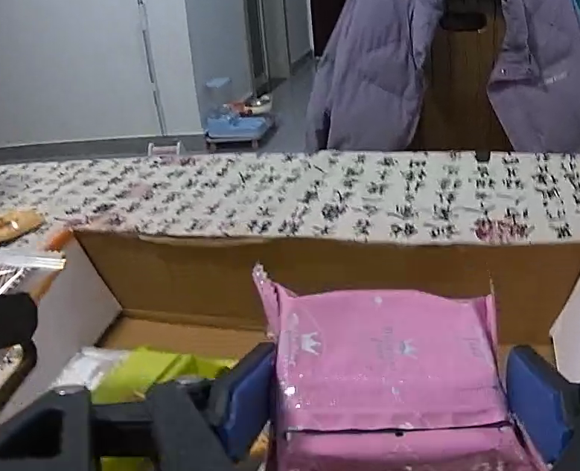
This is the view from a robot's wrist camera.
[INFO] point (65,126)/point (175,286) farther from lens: point (65,126)
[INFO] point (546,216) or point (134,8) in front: point (546,216)
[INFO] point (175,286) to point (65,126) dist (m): 3.01
